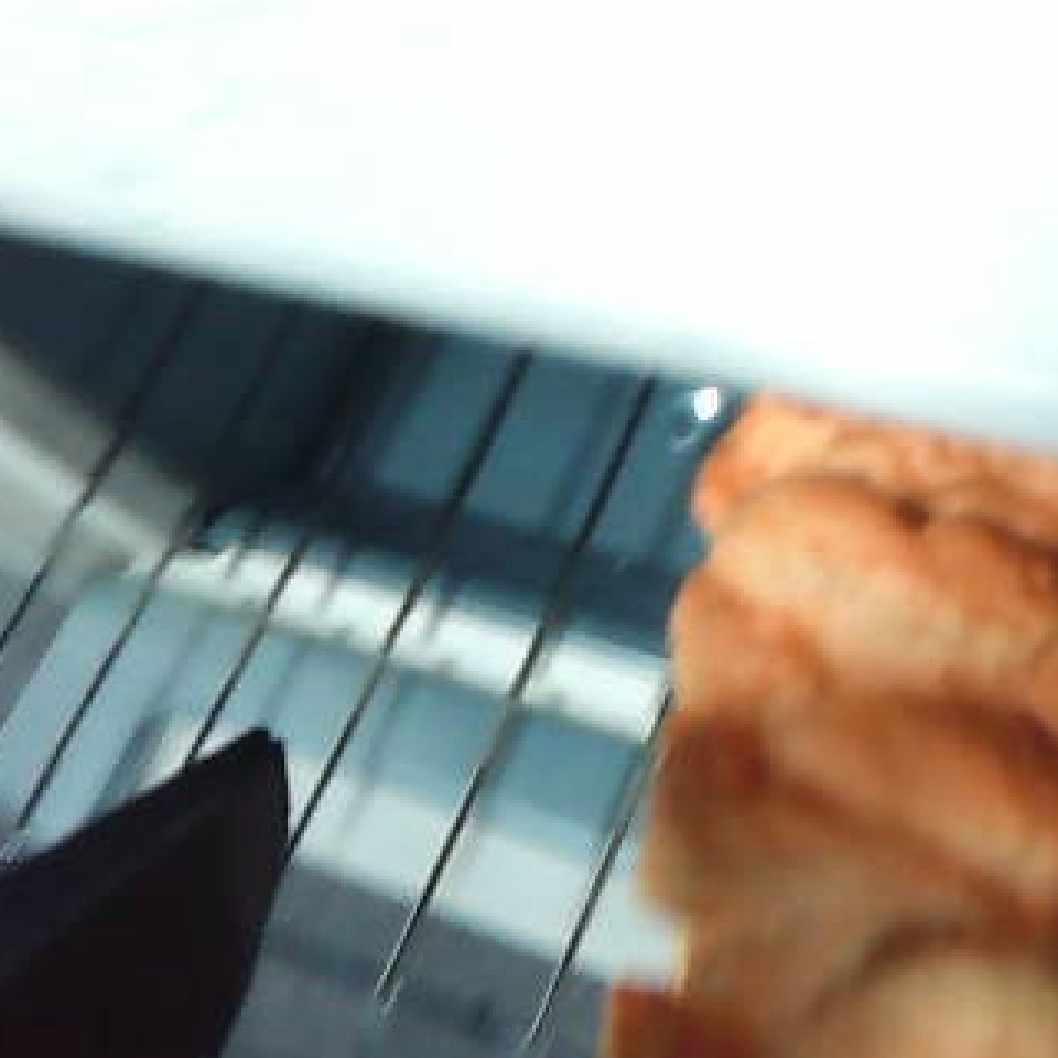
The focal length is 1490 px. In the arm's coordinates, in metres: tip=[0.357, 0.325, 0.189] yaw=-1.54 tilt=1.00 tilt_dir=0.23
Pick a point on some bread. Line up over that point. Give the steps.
Bread: pixel (887, 848)
Spot straight below the gripper: (844, 884)
Offset right in the picture ≈ 0.005 m
Offset up in the picture ≈ 0.004 m
Picture right, in the arm's axes = (cos(yaw), sin(yaw)) = (cos(-1.54), sin(-1.54)) = (0.031, -1.000)
Picture up, in the arm's axes = (-sin(yaw), cos(yaw)) = (1.000, 0.031)
Move = offset right × picture right + offset up × picture up = 0.005 × (0.031, -1.000) + 0.004 × (1.000, 0.031) = (0.004, -0.005) m
New position = tip + move = (0.357, 0.325) + (0.004, -0.005) = (0.361, 0.320) m
Length of the move = √(0.004² + (-0.005)²) = 0.006 m
Already lined up (within 0.02 m)? 0.006 < 0.02, so yes
